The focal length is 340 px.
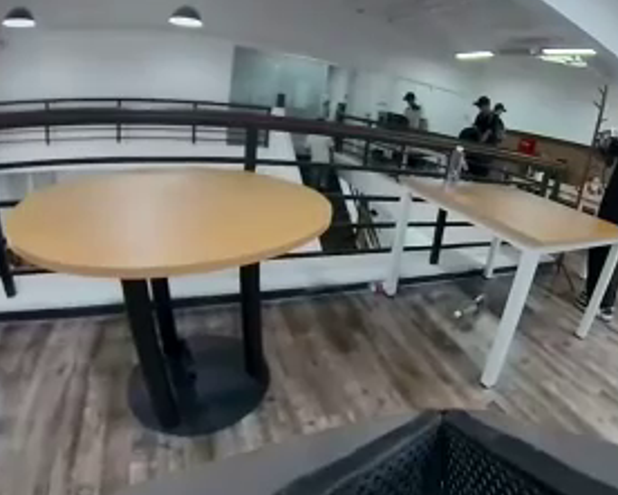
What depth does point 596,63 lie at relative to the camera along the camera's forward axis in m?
3.67

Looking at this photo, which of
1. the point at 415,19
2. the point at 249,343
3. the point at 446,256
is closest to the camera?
the point at 249,343

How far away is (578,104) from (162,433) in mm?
6920

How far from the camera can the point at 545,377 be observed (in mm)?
1319

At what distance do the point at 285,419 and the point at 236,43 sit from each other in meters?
6.91

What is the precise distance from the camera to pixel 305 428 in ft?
3.88

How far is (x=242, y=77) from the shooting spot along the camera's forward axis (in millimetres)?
6843

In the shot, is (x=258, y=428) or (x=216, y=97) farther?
(x=216, y=97)

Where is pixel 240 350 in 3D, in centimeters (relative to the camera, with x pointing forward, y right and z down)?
(155.9, -31.7, 45.4)

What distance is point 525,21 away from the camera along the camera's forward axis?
406.3 cm

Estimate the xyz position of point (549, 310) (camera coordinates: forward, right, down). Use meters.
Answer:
(1.894, 1.611, 0.457)

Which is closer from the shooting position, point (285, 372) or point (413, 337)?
point (285, 372)

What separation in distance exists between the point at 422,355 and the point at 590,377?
921 mm

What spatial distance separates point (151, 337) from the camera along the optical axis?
104.0 cm

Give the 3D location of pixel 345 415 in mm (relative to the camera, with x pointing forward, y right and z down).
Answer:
(1232, 109, 639)

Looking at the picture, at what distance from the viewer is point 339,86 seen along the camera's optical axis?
718.4 cm

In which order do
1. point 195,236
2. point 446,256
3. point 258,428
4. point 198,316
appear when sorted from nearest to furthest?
point 195,236 < point 258,428 < point 198,316 < point 446,256

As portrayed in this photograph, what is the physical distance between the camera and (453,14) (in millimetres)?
4896

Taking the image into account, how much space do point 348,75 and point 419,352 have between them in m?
6.94

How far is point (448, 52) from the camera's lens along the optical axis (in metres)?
6.49

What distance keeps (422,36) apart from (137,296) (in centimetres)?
777.0

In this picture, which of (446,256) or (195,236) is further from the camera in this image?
(446,256)

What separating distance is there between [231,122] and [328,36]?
6.08m
